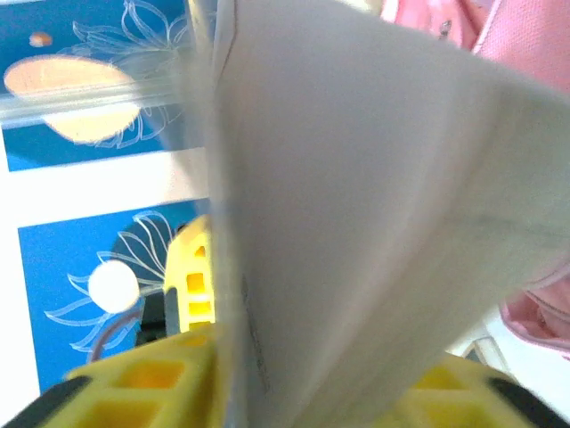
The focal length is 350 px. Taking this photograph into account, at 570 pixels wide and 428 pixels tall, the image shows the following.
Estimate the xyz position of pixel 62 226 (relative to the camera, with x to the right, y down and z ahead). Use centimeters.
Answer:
(-43.3, 2.5, 68.1)

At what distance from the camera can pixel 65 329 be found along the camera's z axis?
2.197 ft

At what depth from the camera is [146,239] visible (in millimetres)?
707

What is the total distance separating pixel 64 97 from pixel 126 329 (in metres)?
0.465

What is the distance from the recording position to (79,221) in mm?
687

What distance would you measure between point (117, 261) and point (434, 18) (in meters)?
0.662

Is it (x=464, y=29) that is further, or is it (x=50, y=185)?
(x=50, y=185)

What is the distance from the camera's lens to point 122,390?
61 millimetres

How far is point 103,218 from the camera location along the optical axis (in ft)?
2.283

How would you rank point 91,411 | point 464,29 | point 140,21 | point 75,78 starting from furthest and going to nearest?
point 75,78
point 140,21
point 464,29
point 91,411

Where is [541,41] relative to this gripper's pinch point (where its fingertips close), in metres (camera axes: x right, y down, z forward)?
(0.130, -0.121, 0.083)

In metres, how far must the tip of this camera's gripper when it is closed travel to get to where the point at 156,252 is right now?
0.667

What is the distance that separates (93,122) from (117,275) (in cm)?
31.1

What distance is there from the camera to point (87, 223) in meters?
0.690

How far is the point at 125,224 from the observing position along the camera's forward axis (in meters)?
0.702

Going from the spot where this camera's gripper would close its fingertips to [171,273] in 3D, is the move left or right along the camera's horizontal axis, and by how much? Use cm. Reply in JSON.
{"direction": "left", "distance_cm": 5.5}

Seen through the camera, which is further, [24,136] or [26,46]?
[24,136]

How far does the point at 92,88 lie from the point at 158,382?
29.60 inches

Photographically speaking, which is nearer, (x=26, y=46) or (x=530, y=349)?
(x=530, y=349)

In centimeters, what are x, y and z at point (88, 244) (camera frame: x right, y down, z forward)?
(-38.5, 6.1, 68.7)

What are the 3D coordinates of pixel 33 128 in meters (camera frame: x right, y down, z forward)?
(-0.495, -0.168, 0.686)

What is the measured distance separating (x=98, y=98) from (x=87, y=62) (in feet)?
0.311

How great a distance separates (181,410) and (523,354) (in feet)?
1.241

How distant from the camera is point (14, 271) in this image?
26.04 inches

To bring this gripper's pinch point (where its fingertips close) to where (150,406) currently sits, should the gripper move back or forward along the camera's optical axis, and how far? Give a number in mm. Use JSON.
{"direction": "back", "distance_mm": 35}

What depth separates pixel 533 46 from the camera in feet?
0.594

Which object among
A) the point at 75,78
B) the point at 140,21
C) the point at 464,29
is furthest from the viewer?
the point at 75,78
